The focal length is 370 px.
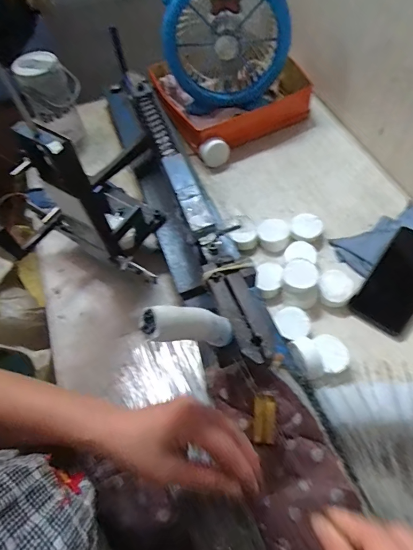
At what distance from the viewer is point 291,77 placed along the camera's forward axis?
761mm

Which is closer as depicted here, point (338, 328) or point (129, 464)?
point (129, 464)

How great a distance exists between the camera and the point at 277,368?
1.412 ft

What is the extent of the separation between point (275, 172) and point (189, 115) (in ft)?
0.693

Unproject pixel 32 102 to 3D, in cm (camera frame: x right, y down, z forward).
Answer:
(-30.7, -30.6, 64.8)

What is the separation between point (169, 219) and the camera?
1.829ft

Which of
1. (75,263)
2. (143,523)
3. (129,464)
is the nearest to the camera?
(129,464)

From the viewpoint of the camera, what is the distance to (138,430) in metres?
0.309

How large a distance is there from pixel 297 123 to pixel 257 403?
553 millimetres

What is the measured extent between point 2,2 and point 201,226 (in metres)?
0.726

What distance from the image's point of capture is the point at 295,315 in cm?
50.8

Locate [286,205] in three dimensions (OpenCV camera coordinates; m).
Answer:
(0.136, -0.118, 0.631)

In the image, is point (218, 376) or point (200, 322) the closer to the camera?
point (200, 322)

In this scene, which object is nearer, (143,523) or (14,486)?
(14,486)

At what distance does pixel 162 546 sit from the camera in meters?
0.399

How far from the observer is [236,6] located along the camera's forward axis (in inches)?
24.89

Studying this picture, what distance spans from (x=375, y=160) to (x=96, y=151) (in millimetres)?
536

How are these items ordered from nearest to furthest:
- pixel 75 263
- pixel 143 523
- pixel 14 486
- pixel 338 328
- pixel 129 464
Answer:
pixel 14 486
pixel 129 464
pixel 143 523
pixel 338 328
pixel 75 263

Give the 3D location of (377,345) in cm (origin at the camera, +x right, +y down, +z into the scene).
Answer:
(22.9, 9.4, 50.1)

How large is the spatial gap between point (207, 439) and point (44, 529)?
12.6cm

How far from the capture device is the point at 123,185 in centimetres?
69.0

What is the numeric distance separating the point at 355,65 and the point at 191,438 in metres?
0.670

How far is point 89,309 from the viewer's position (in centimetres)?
56.4
